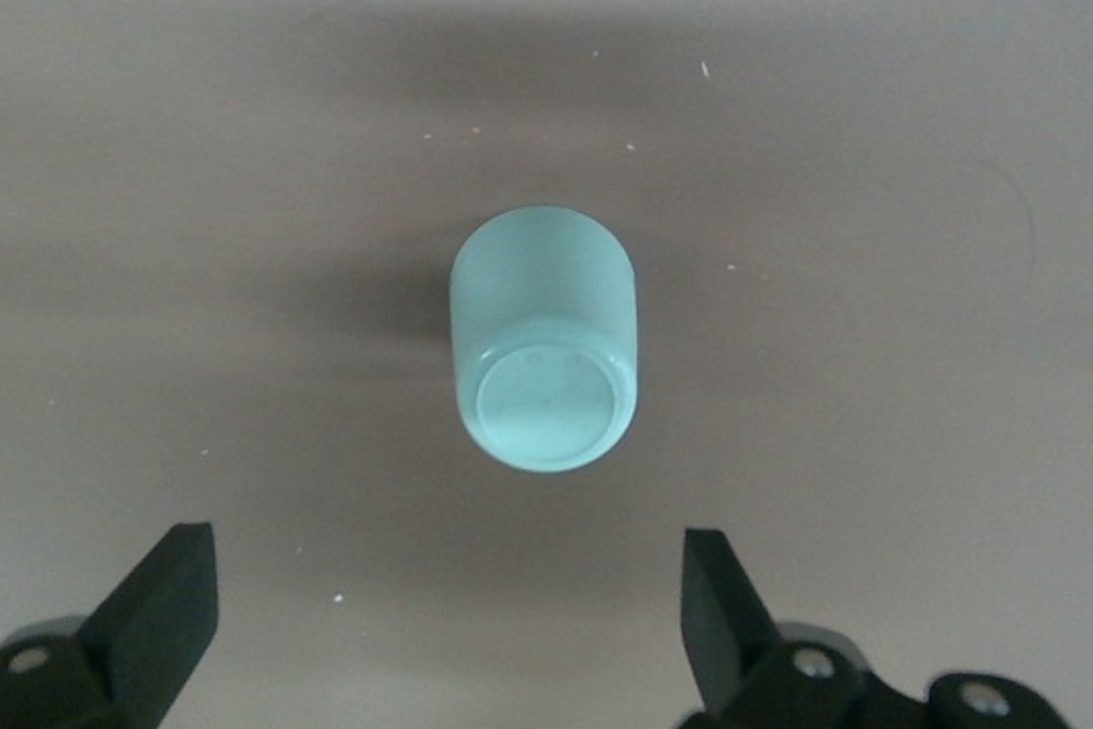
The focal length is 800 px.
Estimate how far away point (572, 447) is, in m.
0.255
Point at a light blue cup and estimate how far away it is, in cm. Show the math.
Location: (543, 302)
Edges: (453, 339), (635, 339)
Apparent size = 635 - 453 = 182 px
Real size ≈ 6.1 cm
Distance from the camera = focal length * real size / apparent size = 800 * 6.1 / 182 = 26.8 cm
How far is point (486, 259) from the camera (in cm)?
29.3
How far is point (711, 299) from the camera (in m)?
0.324
